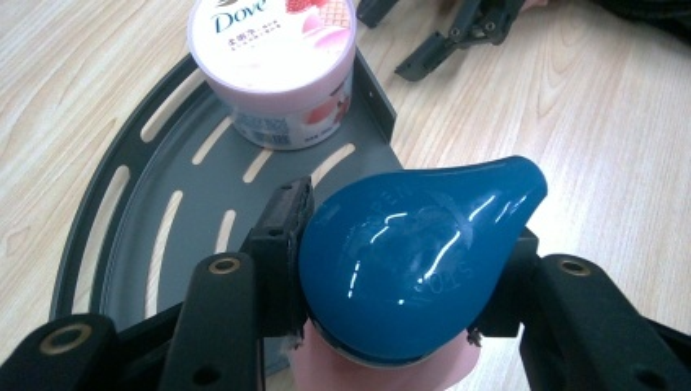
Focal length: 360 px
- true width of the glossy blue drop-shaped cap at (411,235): 4.6 cm
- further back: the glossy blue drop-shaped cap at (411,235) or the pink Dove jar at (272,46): the pink Dove jar
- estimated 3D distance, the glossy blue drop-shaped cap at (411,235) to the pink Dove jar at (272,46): 16.1 cm
